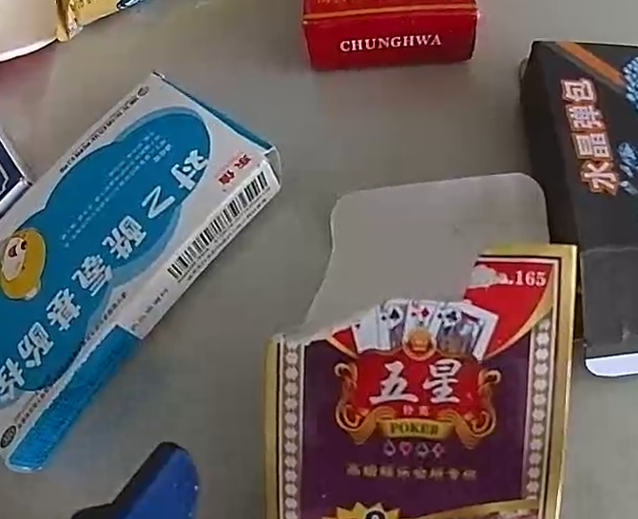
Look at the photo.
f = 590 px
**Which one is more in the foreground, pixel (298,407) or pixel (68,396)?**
pixel (298,407)

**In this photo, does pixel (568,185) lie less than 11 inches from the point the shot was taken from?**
Yes

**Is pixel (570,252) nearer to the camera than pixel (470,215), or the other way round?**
pixel (570,252)

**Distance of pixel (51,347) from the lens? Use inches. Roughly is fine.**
6

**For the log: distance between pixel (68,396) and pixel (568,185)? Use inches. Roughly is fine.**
5

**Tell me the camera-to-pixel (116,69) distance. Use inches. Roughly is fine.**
8

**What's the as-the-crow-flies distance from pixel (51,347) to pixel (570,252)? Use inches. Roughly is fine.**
5

